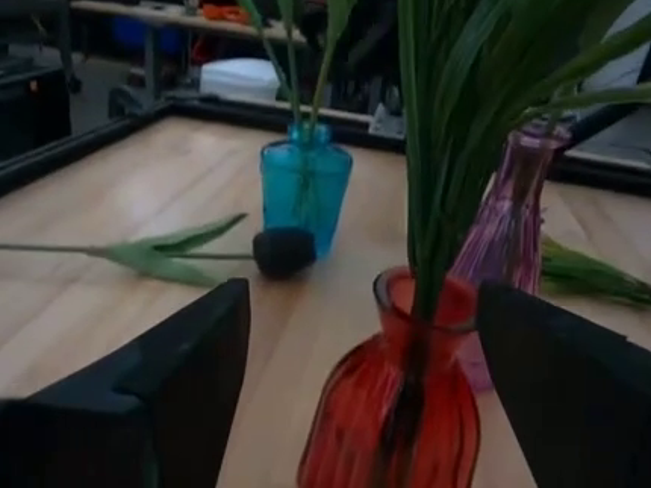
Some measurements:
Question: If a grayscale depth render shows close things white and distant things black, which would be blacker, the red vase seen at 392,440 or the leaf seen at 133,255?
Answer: the leaf

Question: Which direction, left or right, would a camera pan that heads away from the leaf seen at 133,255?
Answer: right

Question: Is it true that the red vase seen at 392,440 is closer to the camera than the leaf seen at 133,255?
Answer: yes

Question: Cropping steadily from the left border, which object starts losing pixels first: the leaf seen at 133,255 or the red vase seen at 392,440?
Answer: the leaf

